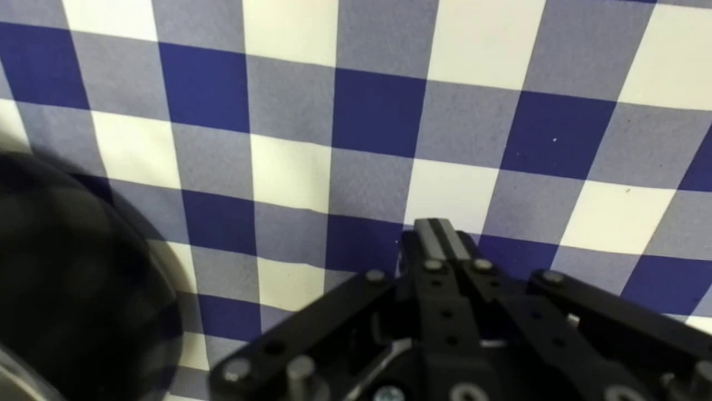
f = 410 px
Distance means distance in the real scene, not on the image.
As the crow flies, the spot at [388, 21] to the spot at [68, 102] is 176 mm.
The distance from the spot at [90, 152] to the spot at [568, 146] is 258 mm.
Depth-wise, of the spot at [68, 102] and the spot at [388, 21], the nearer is the spot at [388, 21].
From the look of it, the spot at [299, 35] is 190 mm from the camera.
